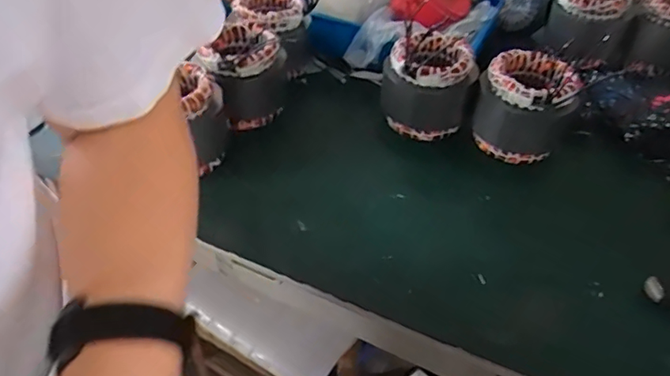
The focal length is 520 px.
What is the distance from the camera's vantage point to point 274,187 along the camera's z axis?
80.5 centimetres

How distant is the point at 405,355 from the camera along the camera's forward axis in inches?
29.62

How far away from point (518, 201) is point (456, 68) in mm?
225

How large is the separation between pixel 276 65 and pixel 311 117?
11.0 centimetres

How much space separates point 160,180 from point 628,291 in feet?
1.97

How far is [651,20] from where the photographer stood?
3.193ft

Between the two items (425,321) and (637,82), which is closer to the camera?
(425,321)

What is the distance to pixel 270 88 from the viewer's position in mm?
959

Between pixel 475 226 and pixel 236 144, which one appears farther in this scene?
pixel 236 144

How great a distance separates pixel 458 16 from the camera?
100.8 cm

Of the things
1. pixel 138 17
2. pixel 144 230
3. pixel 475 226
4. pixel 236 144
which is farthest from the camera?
pixel 236 144

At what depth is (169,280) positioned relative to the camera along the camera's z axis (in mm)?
338

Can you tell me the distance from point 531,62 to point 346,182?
349 millimetres

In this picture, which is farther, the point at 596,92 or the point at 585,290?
the point at 596,92

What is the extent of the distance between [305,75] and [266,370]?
0.57m

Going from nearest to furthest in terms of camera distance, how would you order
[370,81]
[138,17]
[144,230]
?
1. [138,17]
2. [144,230]
3. [370,81]

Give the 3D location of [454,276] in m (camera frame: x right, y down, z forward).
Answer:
(0.160, 0.119, 0.691)

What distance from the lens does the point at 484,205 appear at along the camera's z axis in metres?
0.78

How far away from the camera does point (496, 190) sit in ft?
2.64

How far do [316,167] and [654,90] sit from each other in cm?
59.1

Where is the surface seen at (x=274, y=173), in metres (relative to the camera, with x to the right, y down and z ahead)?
(-0.097, -0.023, 0.836)

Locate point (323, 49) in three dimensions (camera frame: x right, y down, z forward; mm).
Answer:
(-24, -277, 1051)

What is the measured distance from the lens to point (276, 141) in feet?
2.94
